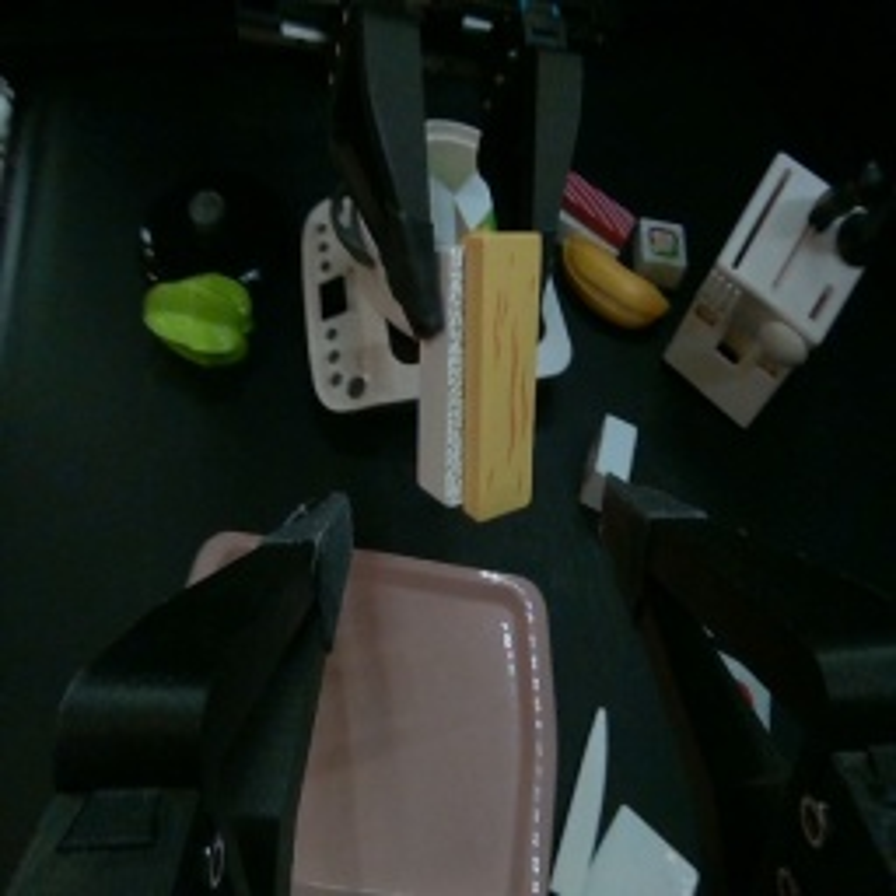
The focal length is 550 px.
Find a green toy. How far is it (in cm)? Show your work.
Pixel: (201, 316)
Edges: (145, 320), (253, 320)
Span in the image = 253 - 145 = 108 px
Real span ≈ 7.4 cm
Distance = focal length · real span / span in the image = 550 · 7.4 / 108 = 37.7 cm
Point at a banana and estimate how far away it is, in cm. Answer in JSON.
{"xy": [624, 281], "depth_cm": 44.5}
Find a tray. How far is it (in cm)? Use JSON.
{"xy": [386, 701], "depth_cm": 33.2}
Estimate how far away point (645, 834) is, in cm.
30.9
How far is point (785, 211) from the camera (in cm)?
37.2
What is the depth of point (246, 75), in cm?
56.3
